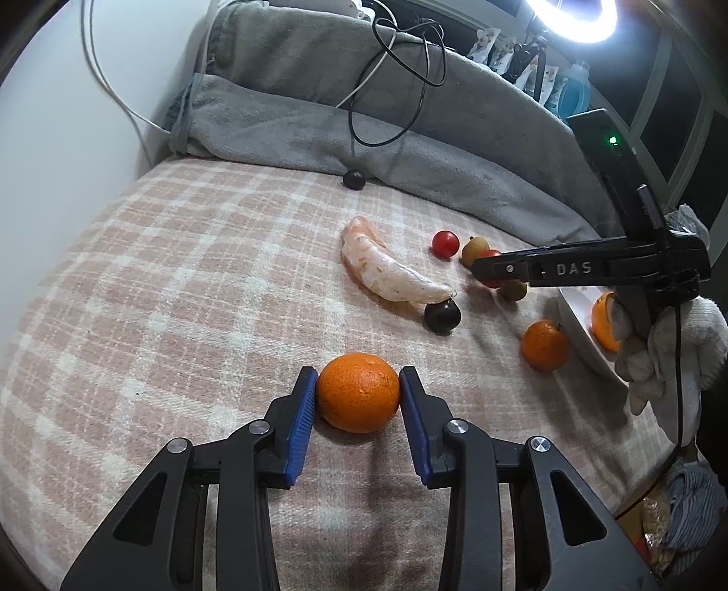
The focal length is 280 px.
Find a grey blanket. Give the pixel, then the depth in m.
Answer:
(364,113), 0.292 m

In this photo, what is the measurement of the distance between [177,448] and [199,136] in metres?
0.302

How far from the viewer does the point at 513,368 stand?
0.176 meters

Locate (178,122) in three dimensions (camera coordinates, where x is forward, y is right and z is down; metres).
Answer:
(0.208, -0.194, -0.193)

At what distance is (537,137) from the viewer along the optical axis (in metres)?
0.291

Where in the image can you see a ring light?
[578, 17]

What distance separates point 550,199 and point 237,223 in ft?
1.432

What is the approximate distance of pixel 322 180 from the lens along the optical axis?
0.908 ft

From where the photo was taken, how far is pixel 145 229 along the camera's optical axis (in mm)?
159

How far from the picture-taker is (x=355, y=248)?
18.6cm

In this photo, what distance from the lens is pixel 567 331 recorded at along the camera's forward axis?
0.710 feet

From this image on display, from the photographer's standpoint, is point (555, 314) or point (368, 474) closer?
point (368, 474)

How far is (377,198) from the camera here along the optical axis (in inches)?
11.12

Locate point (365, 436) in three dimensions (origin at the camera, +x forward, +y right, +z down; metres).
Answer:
(0.118, 0.003, 0.062)

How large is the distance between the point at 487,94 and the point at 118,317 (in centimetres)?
43.1

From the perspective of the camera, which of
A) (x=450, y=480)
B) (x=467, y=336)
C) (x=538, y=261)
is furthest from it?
(x=467, y=336)

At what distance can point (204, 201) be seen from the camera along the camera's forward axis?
0.199 meters

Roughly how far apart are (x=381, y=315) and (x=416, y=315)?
0.026 meters

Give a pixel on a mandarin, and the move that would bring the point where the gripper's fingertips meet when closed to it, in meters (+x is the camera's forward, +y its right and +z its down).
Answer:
[357, 392], offset (-0.026, 0.000, 0.000)

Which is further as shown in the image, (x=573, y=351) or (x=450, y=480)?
(x=573, y=351)
